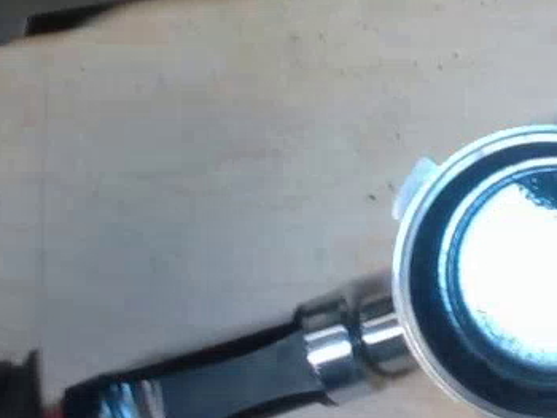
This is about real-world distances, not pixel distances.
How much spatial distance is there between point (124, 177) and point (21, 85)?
5.2 centimetres

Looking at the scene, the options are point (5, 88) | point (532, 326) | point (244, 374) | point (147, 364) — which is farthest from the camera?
point (5, 88)

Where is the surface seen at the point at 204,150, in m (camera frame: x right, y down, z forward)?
(-0.021, -0.017, 0.273)

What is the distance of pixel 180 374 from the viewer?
9.72 inches

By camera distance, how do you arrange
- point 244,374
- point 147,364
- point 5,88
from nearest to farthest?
point 244,374 → point 147,364 → point 5,88

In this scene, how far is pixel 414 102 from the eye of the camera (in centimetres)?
24.3

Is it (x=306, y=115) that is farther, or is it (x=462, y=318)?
(x=306, y=115)

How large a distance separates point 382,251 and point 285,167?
0.120 ft

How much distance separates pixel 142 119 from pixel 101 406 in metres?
0.083

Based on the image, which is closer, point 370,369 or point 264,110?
point 370,369

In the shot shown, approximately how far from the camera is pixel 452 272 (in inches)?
8.34

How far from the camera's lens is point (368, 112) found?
0.249 metres

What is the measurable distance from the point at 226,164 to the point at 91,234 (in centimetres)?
5.0

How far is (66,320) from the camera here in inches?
11.46

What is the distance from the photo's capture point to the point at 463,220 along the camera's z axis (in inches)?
8.40

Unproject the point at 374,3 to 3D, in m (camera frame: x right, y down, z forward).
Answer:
(0.025, -0.054, 0.251)

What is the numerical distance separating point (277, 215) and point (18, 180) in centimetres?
9.4

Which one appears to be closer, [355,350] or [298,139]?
[355,350]

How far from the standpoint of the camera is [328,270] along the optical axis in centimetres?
25.0

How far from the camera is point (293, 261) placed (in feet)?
0.836

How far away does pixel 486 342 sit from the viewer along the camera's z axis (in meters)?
0.209

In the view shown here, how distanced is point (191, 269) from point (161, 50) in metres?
0.065

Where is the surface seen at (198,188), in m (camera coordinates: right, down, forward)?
(-0.022, -0.006, 0.273)
